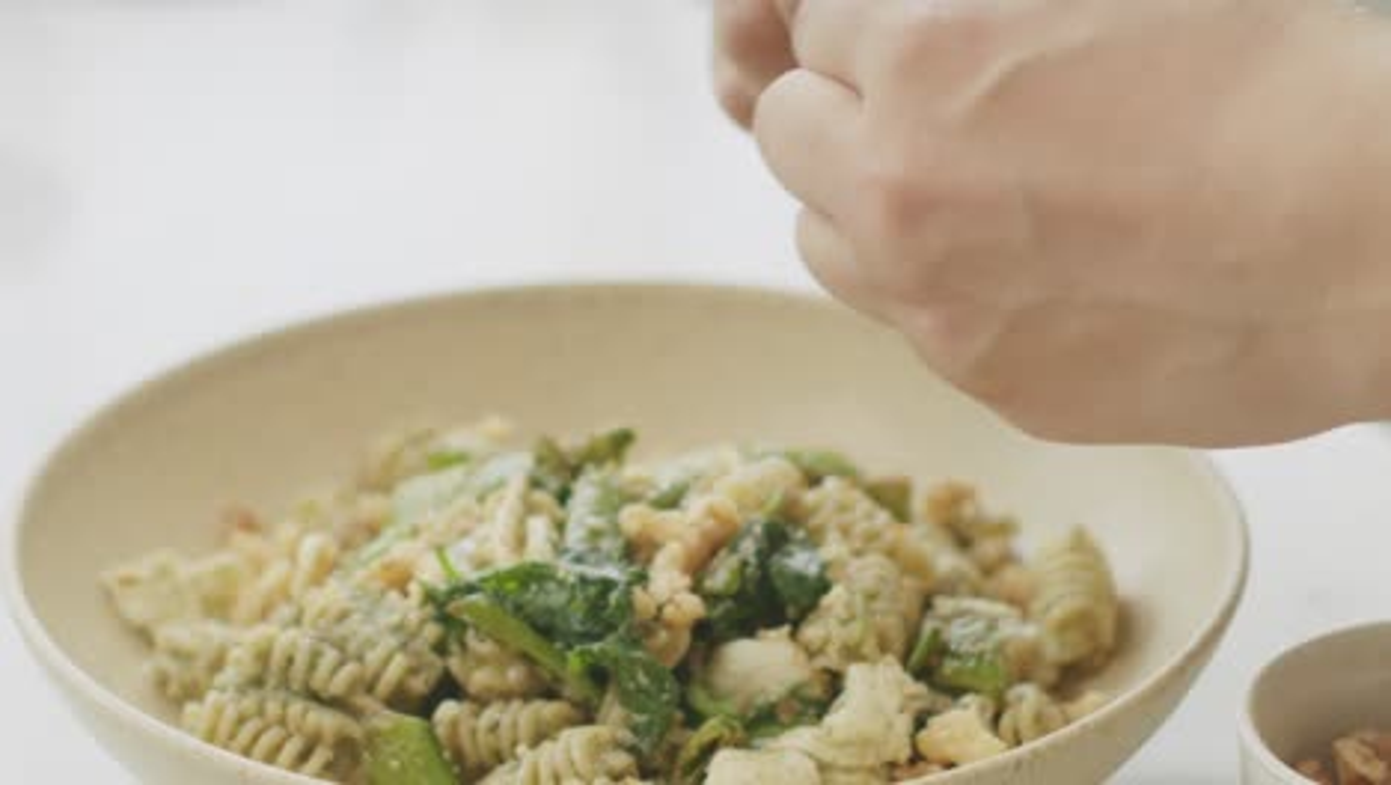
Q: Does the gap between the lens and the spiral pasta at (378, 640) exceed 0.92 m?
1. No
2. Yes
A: 1.
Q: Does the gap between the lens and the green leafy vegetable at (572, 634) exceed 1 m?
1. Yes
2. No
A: 2.
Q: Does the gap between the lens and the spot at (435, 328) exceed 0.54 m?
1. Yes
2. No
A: 1.
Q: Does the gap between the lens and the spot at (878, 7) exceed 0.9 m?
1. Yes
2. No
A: 2.
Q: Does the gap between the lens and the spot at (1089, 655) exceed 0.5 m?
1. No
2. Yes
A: 2.
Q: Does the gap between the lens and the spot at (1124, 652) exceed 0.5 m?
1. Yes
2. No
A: 1.
